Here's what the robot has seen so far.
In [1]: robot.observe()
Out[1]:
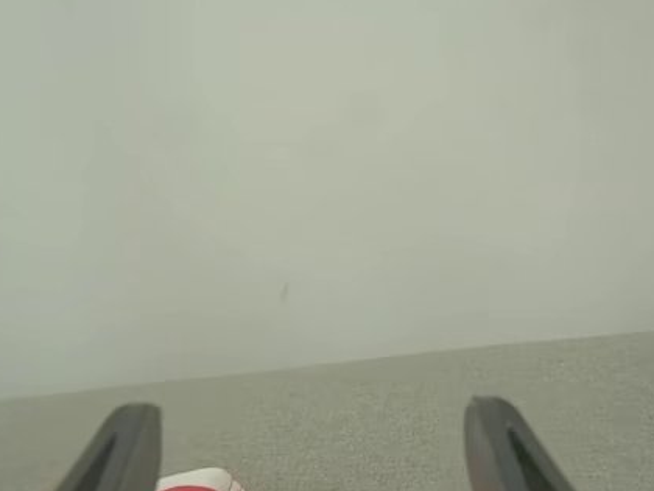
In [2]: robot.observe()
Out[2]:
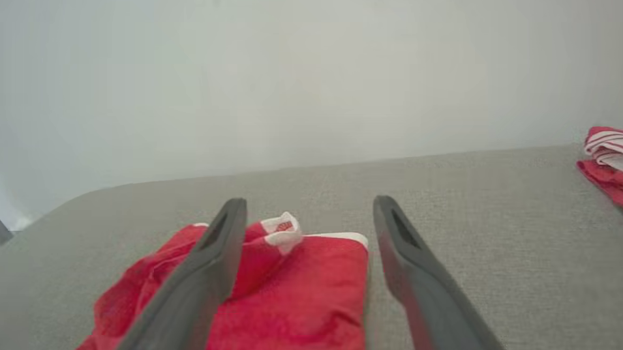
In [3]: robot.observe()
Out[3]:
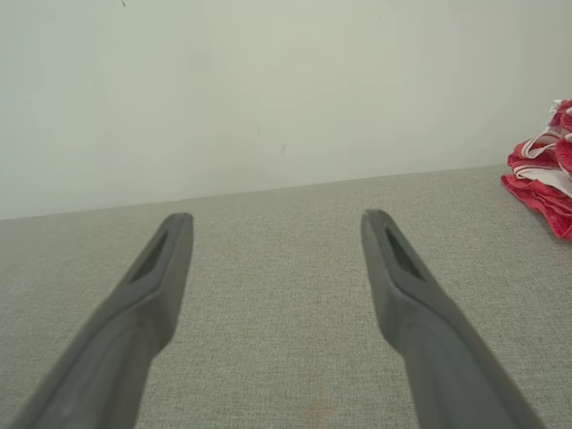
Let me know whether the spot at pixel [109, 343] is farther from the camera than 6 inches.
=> No
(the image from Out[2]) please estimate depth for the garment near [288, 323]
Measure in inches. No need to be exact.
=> 7 inches
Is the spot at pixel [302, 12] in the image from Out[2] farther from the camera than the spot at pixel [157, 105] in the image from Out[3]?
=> No
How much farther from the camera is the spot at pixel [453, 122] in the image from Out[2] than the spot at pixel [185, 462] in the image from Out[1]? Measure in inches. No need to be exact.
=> 6 inches
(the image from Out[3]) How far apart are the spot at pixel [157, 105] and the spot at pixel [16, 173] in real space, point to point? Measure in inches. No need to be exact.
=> 12 inches
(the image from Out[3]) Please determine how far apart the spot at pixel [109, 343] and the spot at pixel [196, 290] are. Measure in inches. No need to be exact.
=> 11 inches
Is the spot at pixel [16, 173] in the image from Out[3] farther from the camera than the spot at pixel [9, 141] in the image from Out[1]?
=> Yes
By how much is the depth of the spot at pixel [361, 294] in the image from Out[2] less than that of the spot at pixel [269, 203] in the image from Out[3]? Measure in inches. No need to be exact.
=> 11 inches
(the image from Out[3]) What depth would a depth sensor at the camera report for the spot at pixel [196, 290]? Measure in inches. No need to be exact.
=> 13 inches
